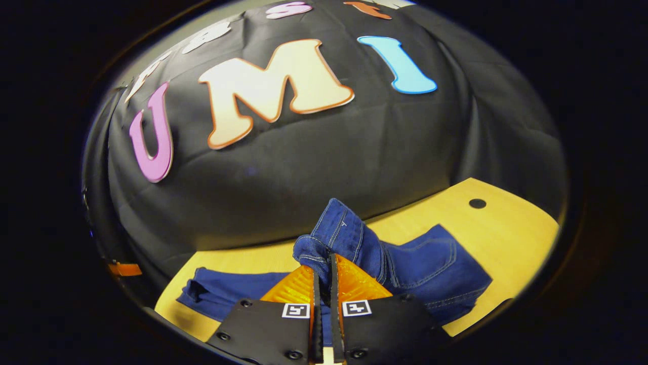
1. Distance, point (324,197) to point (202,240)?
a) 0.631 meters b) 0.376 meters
a)
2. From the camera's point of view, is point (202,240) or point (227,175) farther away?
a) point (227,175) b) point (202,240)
b)
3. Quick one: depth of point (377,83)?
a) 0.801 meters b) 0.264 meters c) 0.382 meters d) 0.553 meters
c)
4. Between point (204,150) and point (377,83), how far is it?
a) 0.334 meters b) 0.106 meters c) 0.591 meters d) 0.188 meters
c)
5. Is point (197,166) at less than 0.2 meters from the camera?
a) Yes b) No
b)
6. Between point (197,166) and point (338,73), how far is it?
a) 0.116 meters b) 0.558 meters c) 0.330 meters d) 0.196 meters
b)
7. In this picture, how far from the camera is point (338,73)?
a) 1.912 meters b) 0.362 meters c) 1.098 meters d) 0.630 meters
b)
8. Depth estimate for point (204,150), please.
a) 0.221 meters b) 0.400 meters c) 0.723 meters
b)
